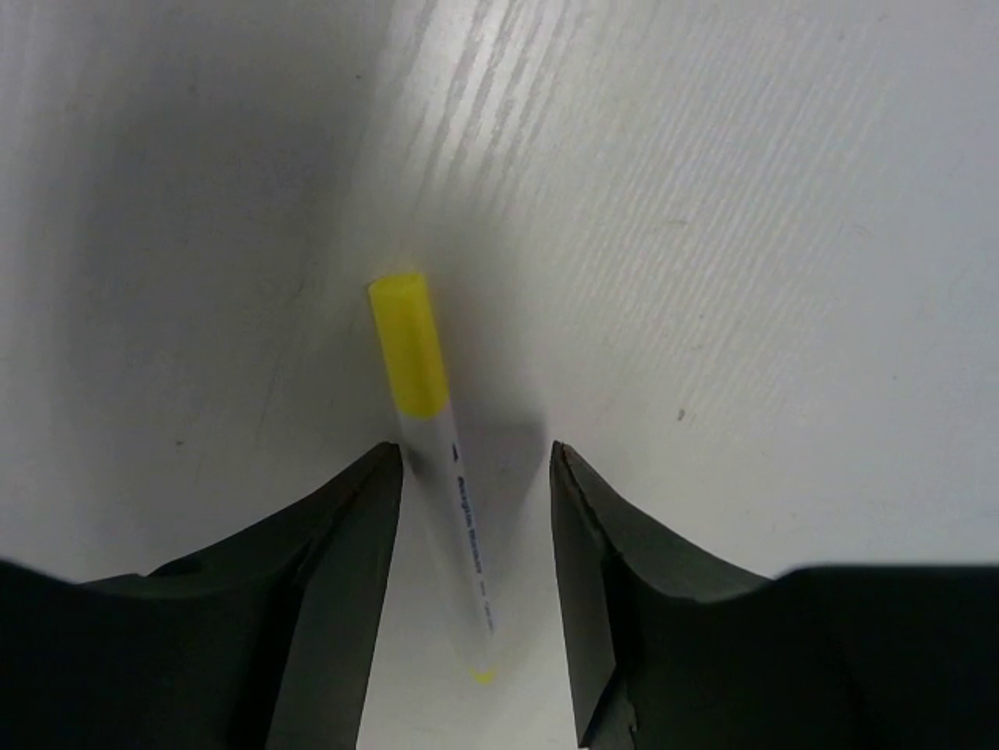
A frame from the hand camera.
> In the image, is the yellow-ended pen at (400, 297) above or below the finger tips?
above
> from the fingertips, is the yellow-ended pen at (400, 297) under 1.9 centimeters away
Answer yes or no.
no
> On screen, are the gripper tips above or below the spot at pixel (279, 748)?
above
